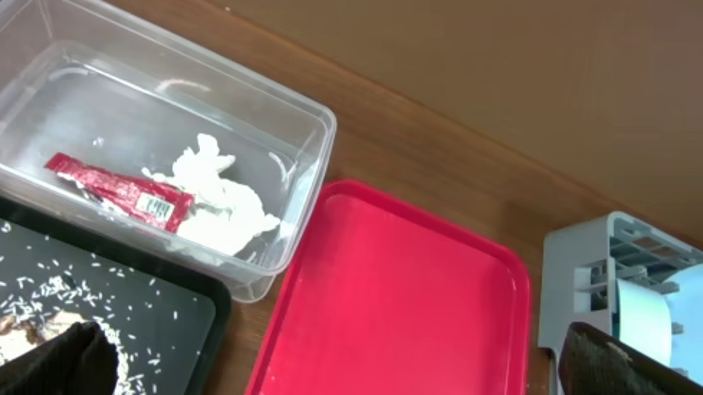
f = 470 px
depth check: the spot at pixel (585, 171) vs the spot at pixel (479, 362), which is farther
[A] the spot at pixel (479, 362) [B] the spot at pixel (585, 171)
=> [B] the spot at pixel (585, 171)
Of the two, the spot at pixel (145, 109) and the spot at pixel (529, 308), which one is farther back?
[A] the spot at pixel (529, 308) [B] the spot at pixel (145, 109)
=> [A] the spot at pixel (529, 308)
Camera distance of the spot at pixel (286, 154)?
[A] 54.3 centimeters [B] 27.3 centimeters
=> [A] 54.3 centimeters
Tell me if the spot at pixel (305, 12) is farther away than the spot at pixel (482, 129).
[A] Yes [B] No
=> [B] No
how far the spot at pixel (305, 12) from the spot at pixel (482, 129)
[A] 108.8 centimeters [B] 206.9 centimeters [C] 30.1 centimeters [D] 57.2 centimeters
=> [C] 30.1 centimeters
